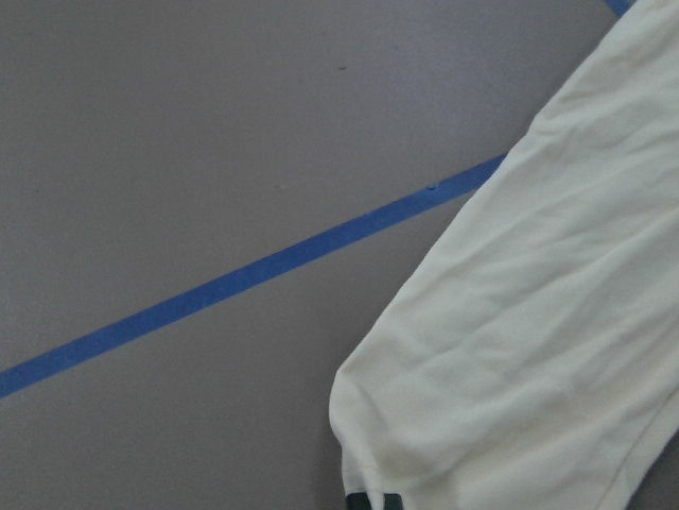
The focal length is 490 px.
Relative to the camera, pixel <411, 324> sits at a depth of 19 centimetres.
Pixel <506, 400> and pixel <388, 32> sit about 18 centimetres from each other.
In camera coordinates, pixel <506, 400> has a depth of 18 centimetres.
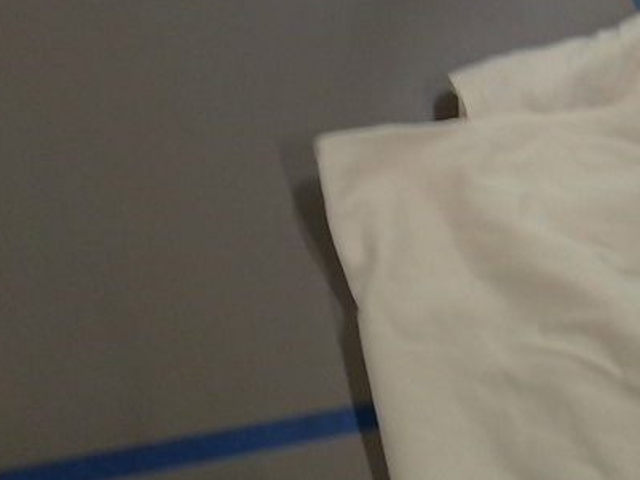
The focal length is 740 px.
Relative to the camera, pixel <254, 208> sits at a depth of 26 centimetres.
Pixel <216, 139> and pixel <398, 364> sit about 10 centimetres from each other.
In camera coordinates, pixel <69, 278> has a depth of 24 centimetres.
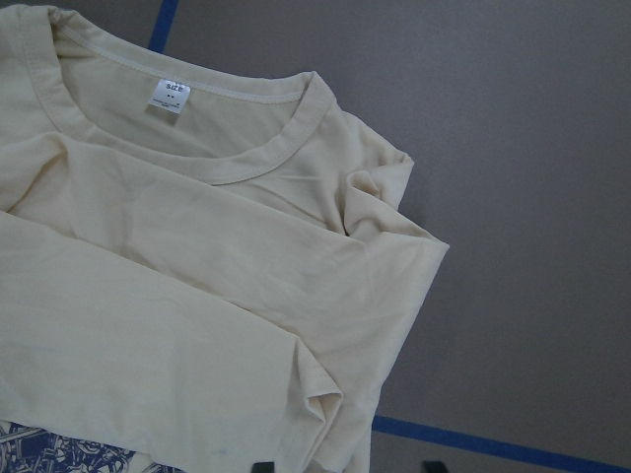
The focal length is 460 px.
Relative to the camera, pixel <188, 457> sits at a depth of 27 centimetres.
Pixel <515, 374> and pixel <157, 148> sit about 28 centimetres from each other.
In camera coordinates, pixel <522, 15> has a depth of 34 centimetres.
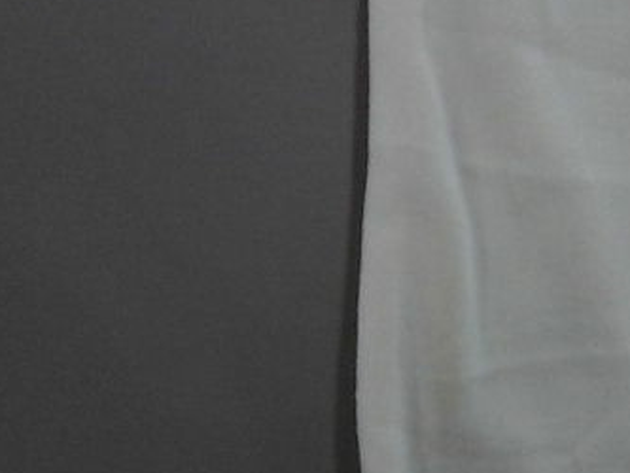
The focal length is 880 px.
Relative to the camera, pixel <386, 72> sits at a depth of 16 centimetres.
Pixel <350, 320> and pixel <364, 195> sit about 2 centimetres from each other.
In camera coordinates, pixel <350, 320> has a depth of 16 centimetres.
